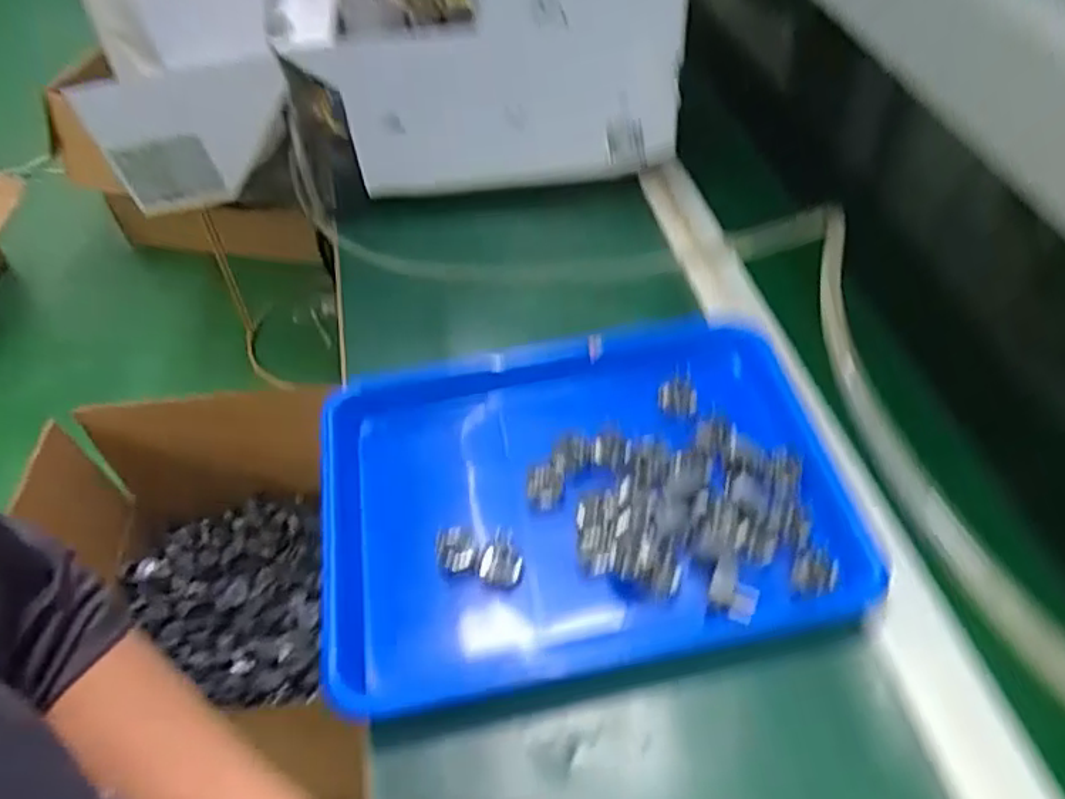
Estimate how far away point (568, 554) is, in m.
0.502
